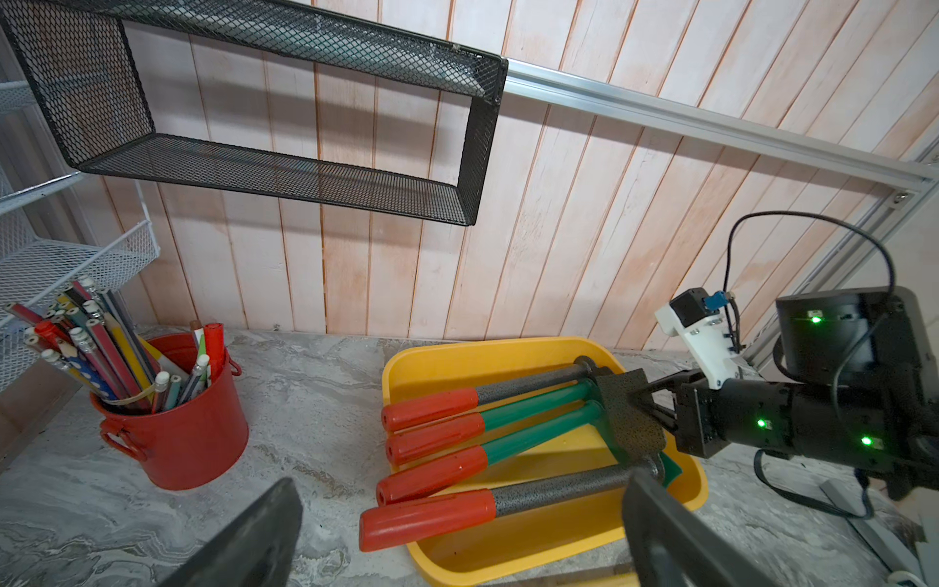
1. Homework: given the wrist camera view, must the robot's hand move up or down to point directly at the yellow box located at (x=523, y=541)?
down
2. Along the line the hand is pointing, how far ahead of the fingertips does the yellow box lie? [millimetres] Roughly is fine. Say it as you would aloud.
one hundred thirty-seven millimetres
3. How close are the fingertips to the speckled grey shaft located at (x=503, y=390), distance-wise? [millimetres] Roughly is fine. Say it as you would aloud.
three hundred eighteen millimetres
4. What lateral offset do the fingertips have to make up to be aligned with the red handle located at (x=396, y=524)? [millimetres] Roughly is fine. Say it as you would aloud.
left: forty-nine millimetres
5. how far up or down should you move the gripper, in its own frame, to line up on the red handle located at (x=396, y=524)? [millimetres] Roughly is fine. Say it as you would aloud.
down: one hundred sixty-five millimetres
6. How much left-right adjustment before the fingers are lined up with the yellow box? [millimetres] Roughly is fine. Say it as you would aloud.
right: sixty-five millimetres
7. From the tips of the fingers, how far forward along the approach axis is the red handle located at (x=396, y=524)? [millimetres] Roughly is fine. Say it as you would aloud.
eighty-eight millimetres
